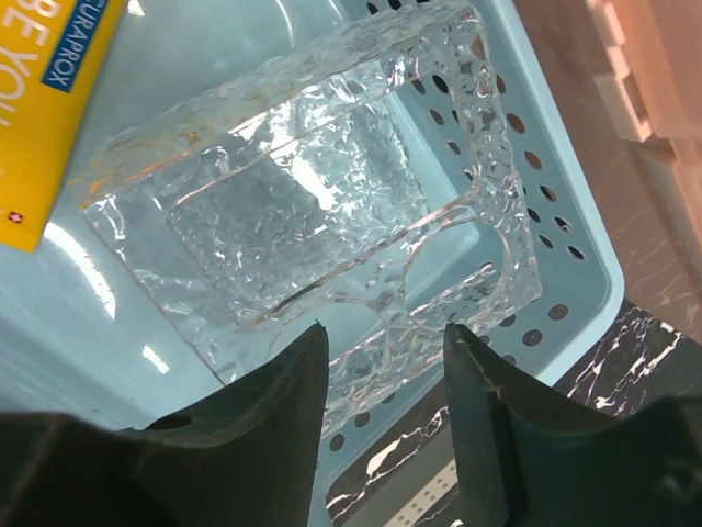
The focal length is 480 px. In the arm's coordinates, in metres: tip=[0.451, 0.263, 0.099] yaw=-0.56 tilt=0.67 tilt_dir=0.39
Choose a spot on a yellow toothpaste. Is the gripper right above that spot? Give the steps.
Yellow toothpaste: pixel (14, 54)
Spot straight below the gripper: (386, 329)
Error right in the image ≈ -0.088 m
Error up in the image ≈ 0.080 m
Image right, in the arm's axes = (cos(yaw), sin(yaw)) = (cos(-0.56), sin(-0.56)) = (0.847, -0.531)
Image up, in the arm's axes = (-sin(yaw), cos(yaw)) = (0.531, 0.847)
Move = error right × image right + error up × image up = -0.088 × (0.847, -0.531) + 0.080 × (0.531, 0.847) = (-0.032, 0.114) m
Goal = tip + move = (0.451, 0.263) + (-0.032, 0.114) = (0.419, 0.377) m
Distance to move = √((-0.032)² + 0.114²) = 0.118 m
Lined up (within 0.02 m)? 0.118 ≥ 0.02, so no
